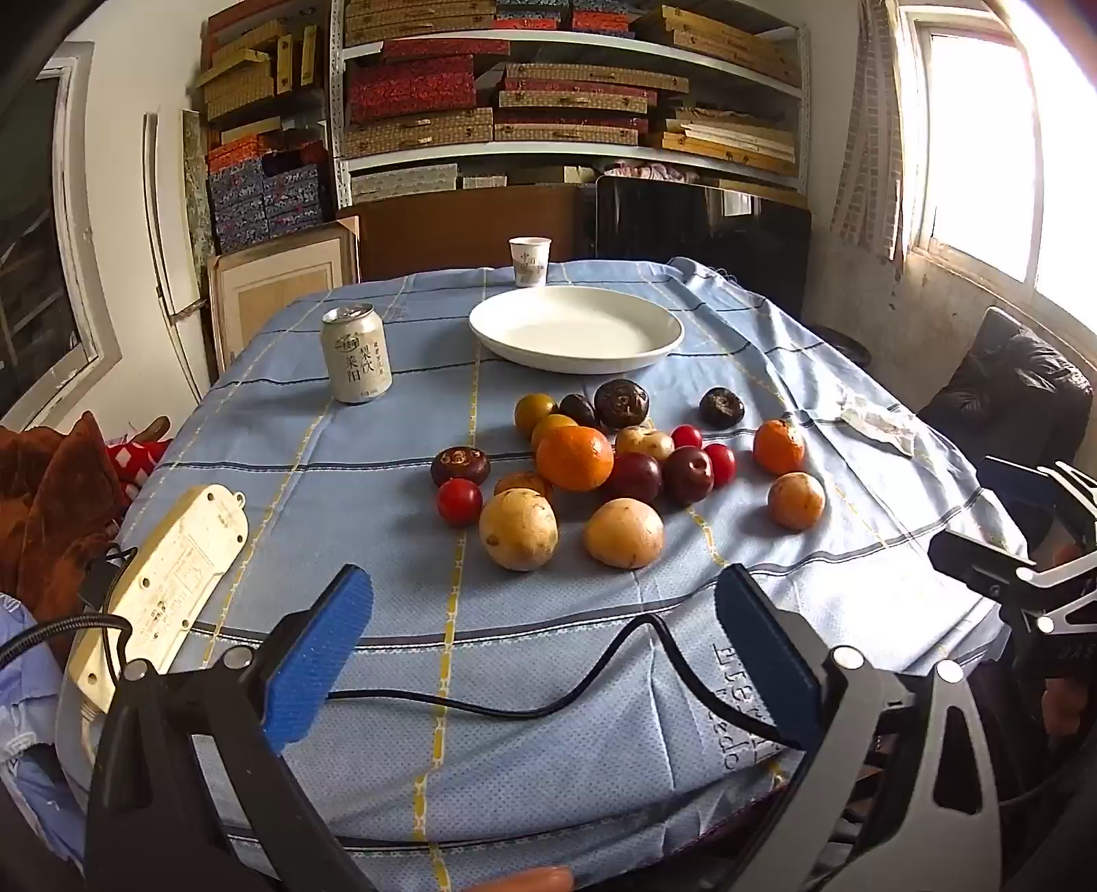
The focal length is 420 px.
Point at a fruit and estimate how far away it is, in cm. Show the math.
Position in the image: (576, 457)
Edges: (535, 458), (613, 458)
Apparent size = 613 - 535 = 78 px
Physical size ≈ 4.8 cm
Depth = focal length * physical size / apparent size = 420 * 4.8 / 78 = 25.8 cm
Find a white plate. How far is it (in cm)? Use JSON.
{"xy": [576, 328], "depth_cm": 53.3}
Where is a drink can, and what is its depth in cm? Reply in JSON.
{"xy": [355, 354], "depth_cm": 36.3}
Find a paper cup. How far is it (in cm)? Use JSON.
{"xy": [530, 261], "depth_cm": 66.8}
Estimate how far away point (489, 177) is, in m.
1.31
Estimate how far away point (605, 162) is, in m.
1.34
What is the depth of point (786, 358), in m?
0.48
